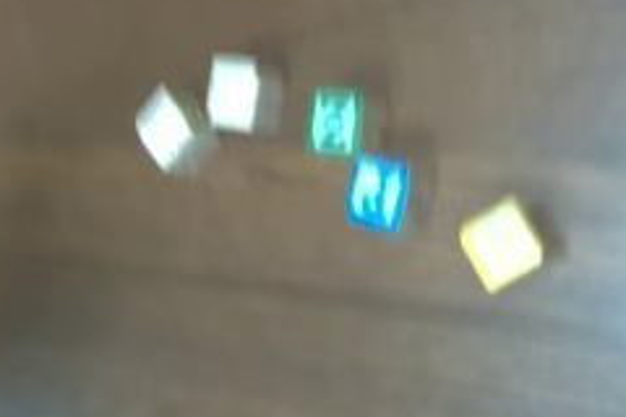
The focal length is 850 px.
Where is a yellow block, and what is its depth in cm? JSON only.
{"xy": [496, 238], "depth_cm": 38.8}
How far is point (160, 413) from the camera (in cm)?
53.7
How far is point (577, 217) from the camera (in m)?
0.399
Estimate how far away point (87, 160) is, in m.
0.578
